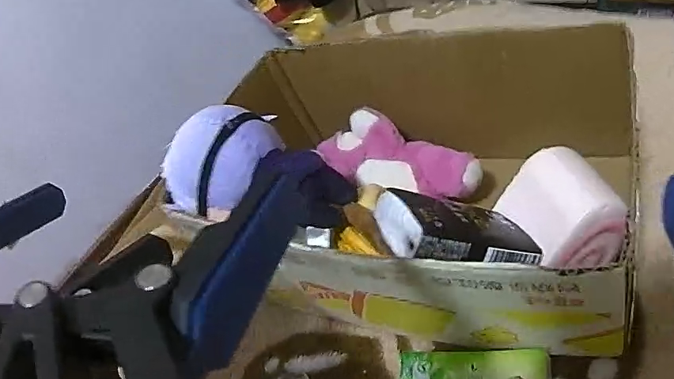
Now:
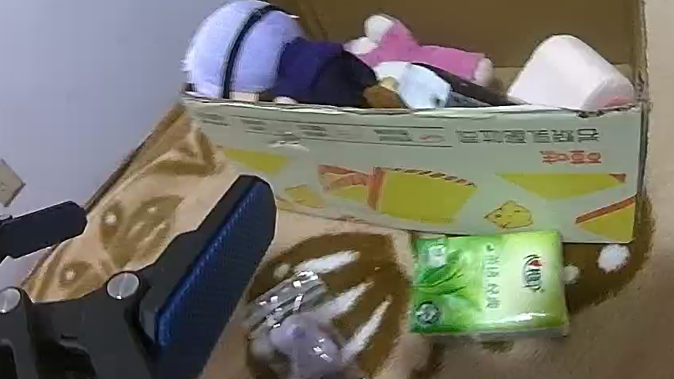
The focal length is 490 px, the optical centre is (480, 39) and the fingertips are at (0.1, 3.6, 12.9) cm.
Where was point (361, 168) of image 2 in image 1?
[341, 288]
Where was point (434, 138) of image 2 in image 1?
[410, 279]
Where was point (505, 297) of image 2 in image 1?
out of view
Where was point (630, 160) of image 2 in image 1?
[615, 304]
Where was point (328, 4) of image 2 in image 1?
[312, 94]
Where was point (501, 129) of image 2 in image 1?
[477, 279]
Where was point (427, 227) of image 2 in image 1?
[413, 336]
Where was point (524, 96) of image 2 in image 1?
[509, 216]
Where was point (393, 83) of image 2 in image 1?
[371, 203]
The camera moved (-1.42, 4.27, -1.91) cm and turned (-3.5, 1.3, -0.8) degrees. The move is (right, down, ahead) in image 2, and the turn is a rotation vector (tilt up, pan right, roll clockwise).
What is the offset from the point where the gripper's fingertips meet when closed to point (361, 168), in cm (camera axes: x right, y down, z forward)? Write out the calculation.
Same point in image 1: (341, 288)
Lens distortion: too large to triangulate
Estimated depth ≈ 23.1 cm
Right of the camera ≈ -5.9 cm
Down from the camera ≈ 6.3 cm
From the fingertips = (right, down, depth) − fingertips = (-5.9, 6.3, 23.1) − (0.1, 3.6, 12.9) = (-6.0, 2.7, 10.2) cm
Is that point where the fingertips would close? no
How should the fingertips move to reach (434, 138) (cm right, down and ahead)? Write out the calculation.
Same point in image 1: (410, 279)
Lens distortion: too large to triangulate
Estimated depth ≈ 20.0 cm
Right of the camera = (x − centre x) × depth / focal length = (434 − 480) × 20.0 / 490 = -1.9 cm
Down from the camera = (y − centre y) × depth / focal length = (138 − 39) × 20.0 / 490 = 4.0 cm
From the fingertips = (right, down, depth) − fingertips = (-1.9, 4.0, 20.0) − (0.1, 3.6, 12.9) = (-2.0, 0.4, 7.1) cm
Is that point where the fingertips would close? no
